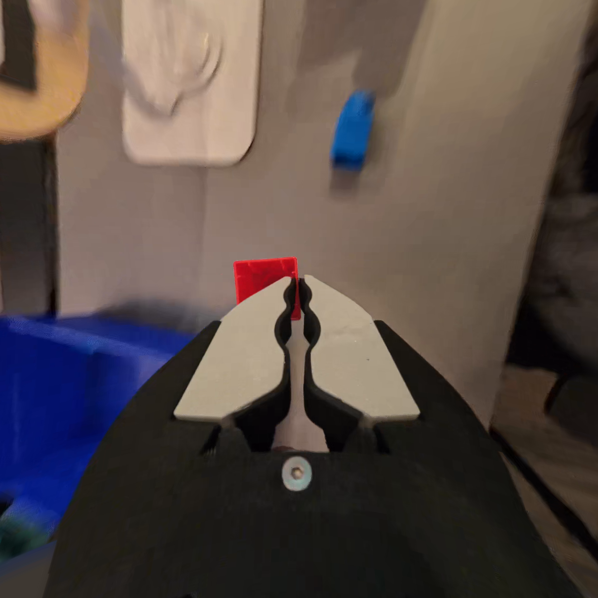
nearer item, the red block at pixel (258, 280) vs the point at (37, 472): The red block at pixel (258, 280)
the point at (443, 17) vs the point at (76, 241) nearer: The point at (443, 17)
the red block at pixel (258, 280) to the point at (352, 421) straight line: 3.7 inches
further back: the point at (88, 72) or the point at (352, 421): The point at (88, 72)
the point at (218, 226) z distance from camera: 12.0 inches
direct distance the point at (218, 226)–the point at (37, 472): 15.0 inches
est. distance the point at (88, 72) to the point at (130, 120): 3.4 inches
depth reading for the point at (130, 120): 11.9 inches
